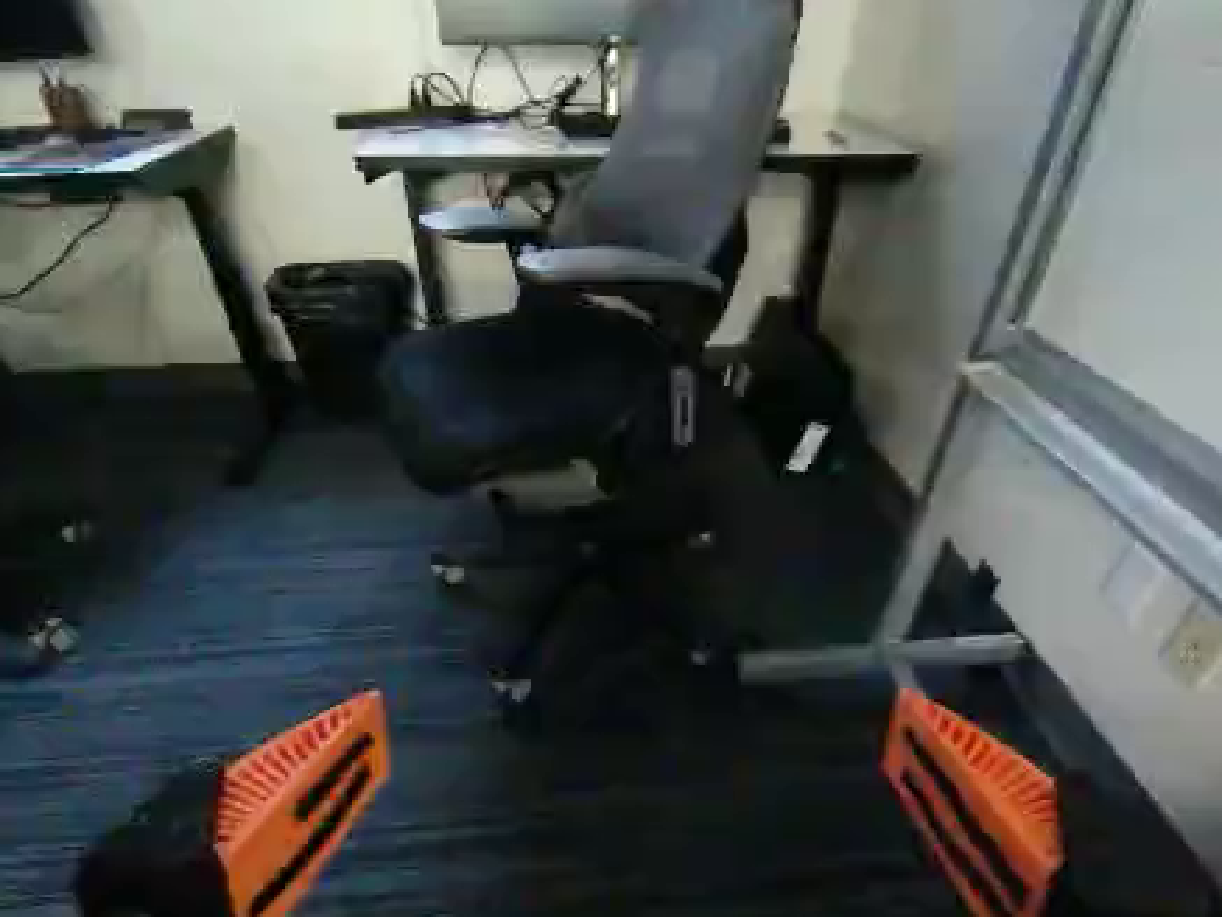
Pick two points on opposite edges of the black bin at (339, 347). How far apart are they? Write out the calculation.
Physical size ≈ 43.7 cm
Edges: (339, 261), (339, 415)
Size in the image = 415 − 261 = 154 px
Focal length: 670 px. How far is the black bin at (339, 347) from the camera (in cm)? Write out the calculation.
Depth = focal length × physical size ÷ size in the image = 670 × 43.7 ÷ 154 = 190.1 cm
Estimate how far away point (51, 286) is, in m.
1.936
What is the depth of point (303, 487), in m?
1.783
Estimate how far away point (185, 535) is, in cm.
161.5
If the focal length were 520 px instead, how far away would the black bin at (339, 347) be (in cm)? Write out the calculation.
Depth = focal length × physical size ÷ size in the image = 520 × 43.7 ÷ 154 = 147.6 cm
